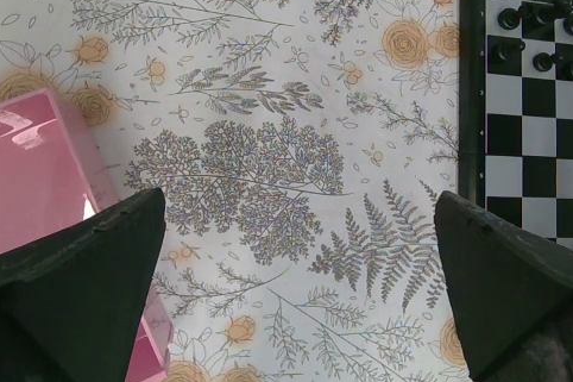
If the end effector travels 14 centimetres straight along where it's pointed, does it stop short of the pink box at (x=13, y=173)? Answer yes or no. No
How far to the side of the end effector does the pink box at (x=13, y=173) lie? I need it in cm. 18.8 centimetres left
